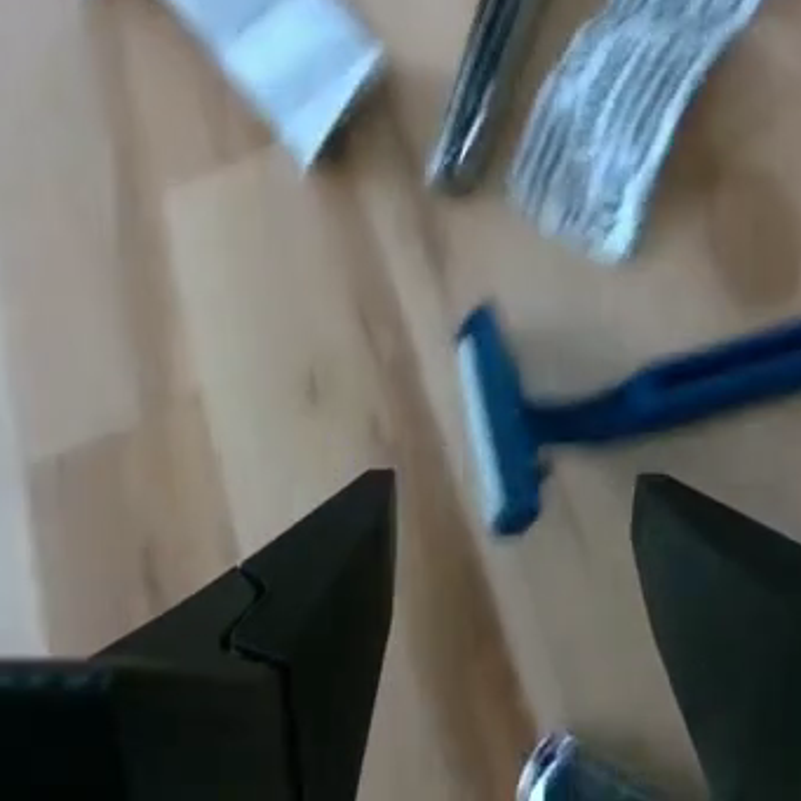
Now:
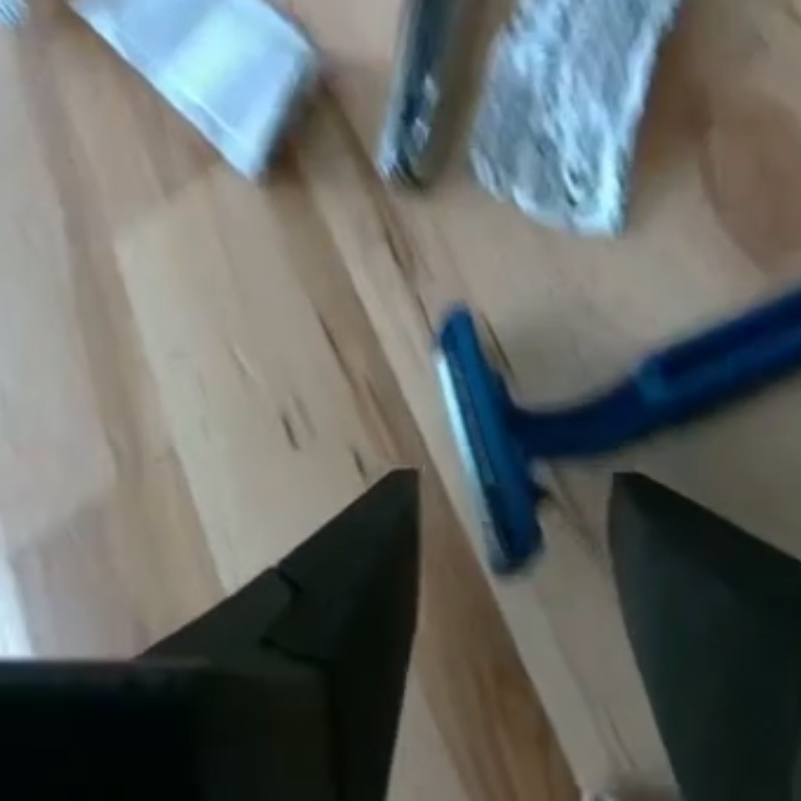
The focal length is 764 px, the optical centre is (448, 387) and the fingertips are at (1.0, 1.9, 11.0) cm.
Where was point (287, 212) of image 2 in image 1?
[334, 199]
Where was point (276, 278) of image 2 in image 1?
[316, 256]
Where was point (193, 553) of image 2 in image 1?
[209, 488]
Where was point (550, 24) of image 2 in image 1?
[596, 73]
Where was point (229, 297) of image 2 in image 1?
[269, 267]
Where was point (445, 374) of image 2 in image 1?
[467, 362]
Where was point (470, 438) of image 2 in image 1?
[486, 418]
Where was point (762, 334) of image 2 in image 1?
[744, 363]
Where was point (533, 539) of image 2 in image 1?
[531, 509]
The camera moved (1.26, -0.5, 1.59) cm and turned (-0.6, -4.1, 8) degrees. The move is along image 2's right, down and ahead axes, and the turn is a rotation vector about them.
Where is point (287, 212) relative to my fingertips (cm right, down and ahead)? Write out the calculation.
Match in image 1: (334, 199)
Lens distortion: small
Corrected for the turn = (334, 199) rotated by (0.6, 4.1, -8) degrees = (364, 206)
Parallax in x = 364 − 287 = 77 px
Pixels from centre = 364 − 448 = -84 px
Depth = (focal length × move right − pixels from centre × move ahead) ÷ parallax = (764 × 1.26 − (-84) × 1.59) ÷ 77 = (962.64 − (-133.56)) ÷ 77 = 1096.2 ÷ 77 = 14.2 cm
Right of the camera = (x − centre x) × depth ÷ focal length = (287 − 448) × 14.2 ÷ 764 = -3.0 cm
Down from the camera = (y − centre y) × depth ÷ focal length = (212 − 387) × 14.2 ÷ 764 = -3.3 cm
From the fingertips = (right, down, depth) − fingertips = (-3.0, -3.3, 14.2) − (1.0, 1.9, 11.0) = (-4.0, -5.2, 3.2) cm
Between the fingers? no
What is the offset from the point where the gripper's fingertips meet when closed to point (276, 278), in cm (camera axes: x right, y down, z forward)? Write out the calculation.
Match in image 1: (316, 256)
Lens distortion: small
Corrected for the turn = (316, 256) rotated by (0.6, 4.1, -8) degrees = (354, 265)
Parallax in x = 354 − 276 = 78 px
Pixels from centre = 354 − 448 = -94 px
Depth = (focal length × move right − pixels from centre × move ahead) ÷ parallax = (764 × 1.26 − (-94) × 1.59) ÷ 78 = (962.64 − (-149.46)) ÷ 78 = 1112.1 ÷ 78 = 14.3 cm
Right of the camera = (x − centre x) × depth ÷ focal length = (276 − 448) × 14.3 ÷ 764 = -3.2 cm
Down from the camera = (y − centre y) × depth ÷ focal length = (278 − 387) × 14.3 ÷ 764 = -2.0 cm
From the fingertips = (right, down, depth) − fingertips = (-3.2, -2.0, 14.3) − (1.0, 1.9, 11.0) = (-4.2, -3.9, 3.3) cm
Between the fingers? no
